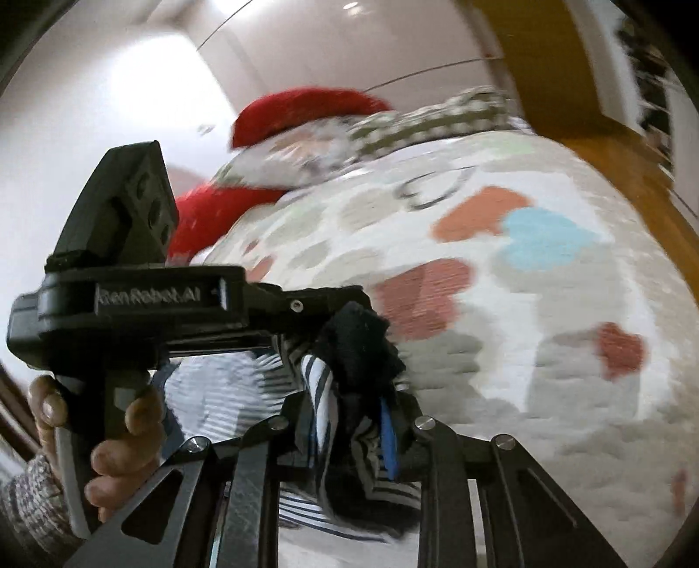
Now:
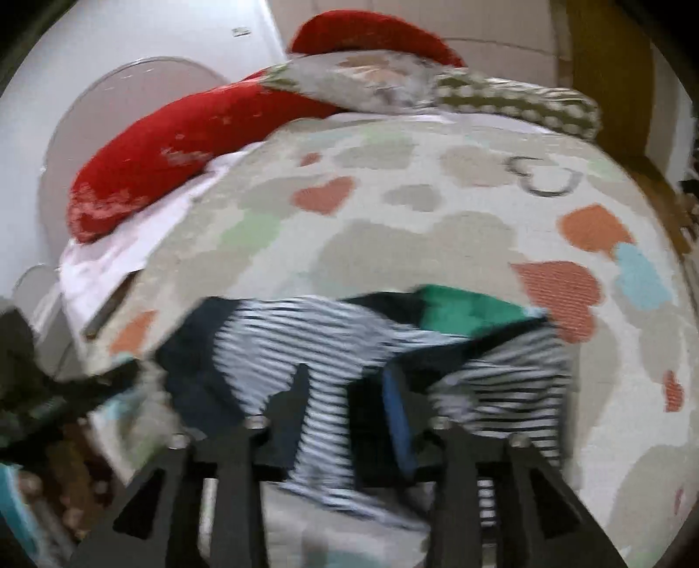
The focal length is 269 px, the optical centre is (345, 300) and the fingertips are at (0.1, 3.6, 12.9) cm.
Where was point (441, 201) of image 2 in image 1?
[329, 251]
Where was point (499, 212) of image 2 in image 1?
[376, 241]
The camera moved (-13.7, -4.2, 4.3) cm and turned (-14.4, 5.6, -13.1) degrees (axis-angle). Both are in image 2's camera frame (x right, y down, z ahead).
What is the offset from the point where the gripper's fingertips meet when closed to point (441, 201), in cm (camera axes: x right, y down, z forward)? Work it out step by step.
Same point in image 1: (329, 251)
Lens distortion: too large to triangulate
Estimated depth ≈ 27.7 cm
Right of the camera ≈ 10.9 cm
Down from the camera ≈ -11.3 cm
Offset = (right, down, depth) − fingertips = (10.9, -11.3, 27.7) − (0.1, 3.6, 12.9) = (10.8, -14.9, 14.8) cm
Would closing now pinch that exact spot? no
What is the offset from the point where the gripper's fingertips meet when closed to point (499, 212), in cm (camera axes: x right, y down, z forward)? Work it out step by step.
Same point in image 1: (376, 241)
Lens distortion: too large to triangulate
Estimated depth ≈ 24.7 cm
Right of the camera ≈ 16.7 cm
Down from the camera ≈ -9.7 cm
Offset = (right, down, depth) − fingertips = (16.7, -9.7, 24.7) − (0.1, 3.6, 12.9) = (16.6, -13.3, 11.8) cm
Would closing now pinch that exact spot? no
